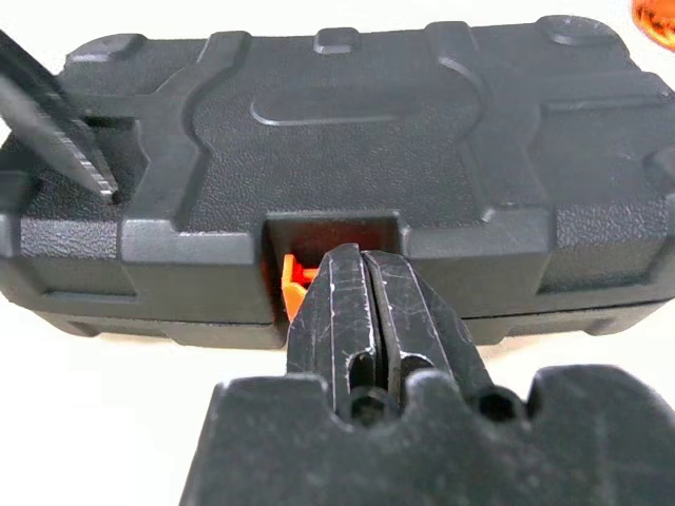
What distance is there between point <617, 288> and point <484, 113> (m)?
0.067 metres
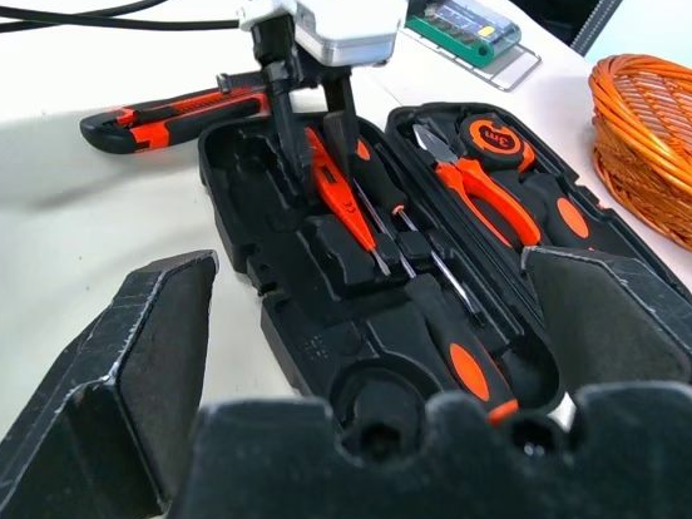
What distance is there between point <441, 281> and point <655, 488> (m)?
0.252 metres
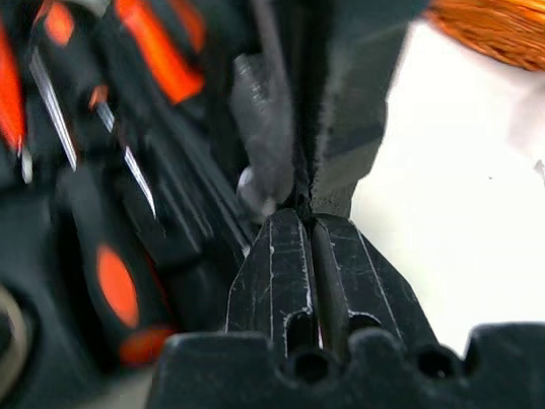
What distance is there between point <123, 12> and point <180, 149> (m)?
0.079 metres
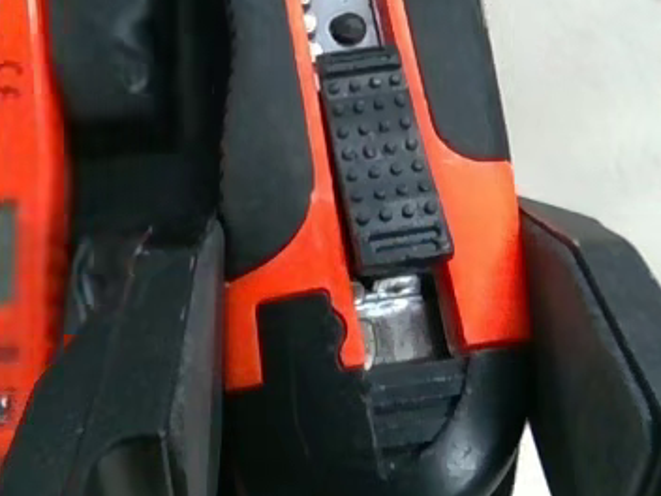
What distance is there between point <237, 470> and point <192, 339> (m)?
0.020 metres
